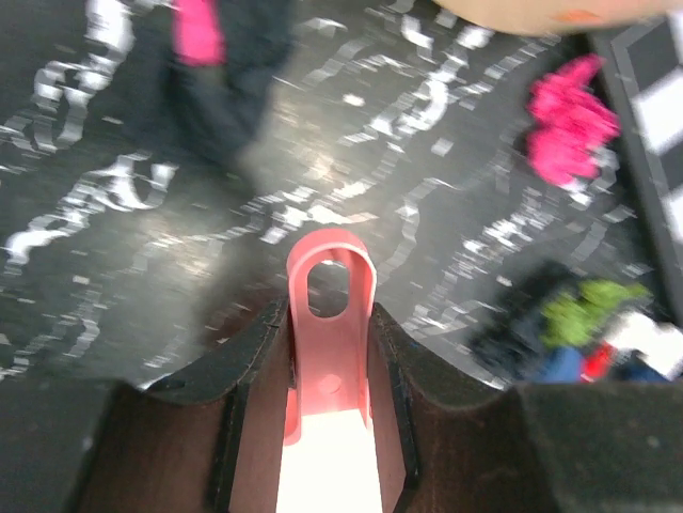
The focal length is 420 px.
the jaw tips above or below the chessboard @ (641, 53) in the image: Below.
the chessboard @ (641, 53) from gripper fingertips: 23.5 cm.
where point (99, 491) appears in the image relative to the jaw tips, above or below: Below.
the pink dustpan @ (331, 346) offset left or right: 0.1 cm to the right.
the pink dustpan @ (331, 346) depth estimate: 15.1 cm.
